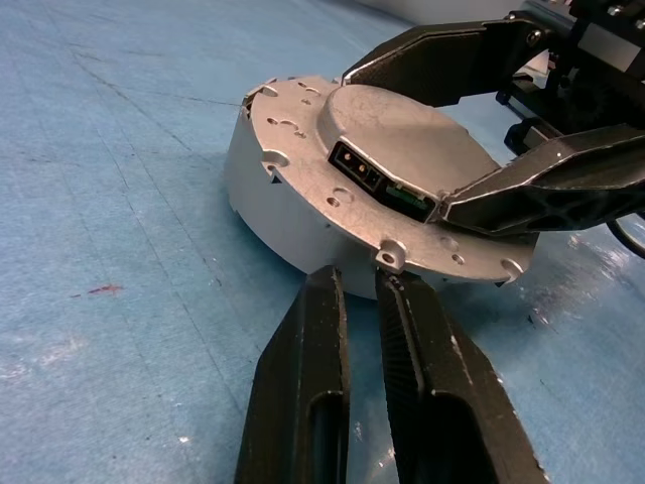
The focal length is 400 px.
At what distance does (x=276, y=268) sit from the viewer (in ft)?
0.41

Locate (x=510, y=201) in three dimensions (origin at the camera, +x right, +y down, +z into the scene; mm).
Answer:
(51, -13, 106)

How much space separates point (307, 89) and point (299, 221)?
0.06m

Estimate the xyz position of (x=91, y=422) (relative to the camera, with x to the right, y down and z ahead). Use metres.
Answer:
(-0.045, 0.034, 0.078)

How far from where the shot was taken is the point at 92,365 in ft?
0.28

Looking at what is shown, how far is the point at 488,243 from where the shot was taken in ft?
0.38

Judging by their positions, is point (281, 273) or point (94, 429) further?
point (281, 273)

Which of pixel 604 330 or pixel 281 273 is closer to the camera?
pixel 281 273

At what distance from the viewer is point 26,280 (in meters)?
0.09

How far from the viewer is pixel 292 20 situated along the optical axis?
16.20 inches

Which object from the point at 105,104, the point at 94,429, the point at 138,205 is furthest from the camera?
the point at 105,104

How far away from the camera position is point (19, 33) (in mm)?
174

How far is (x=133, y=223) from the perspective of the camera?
4.67 inches

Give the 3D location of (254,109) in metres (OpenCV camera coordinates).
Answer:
(-0.020, -0.042, 0.119)

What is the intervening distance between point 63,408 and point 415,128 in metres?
0.12

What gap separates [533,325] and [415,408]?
4.63 inches

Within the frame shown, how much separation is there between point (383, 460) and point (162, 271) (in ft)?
0.24

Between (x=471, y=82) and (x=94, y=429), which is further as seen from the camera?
(x=471, y=82)

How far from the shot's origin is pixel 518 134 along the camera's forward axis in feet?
0.48

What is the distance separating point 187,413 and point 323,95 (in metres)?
0.11

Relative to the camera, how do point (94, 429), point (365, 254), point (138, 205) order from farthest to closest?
point (138, 205), point (365, 254), point (94, 429)

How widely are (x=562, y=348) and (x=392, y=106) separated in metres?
0.11

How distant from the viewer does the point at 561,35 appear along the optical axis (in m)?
0.14
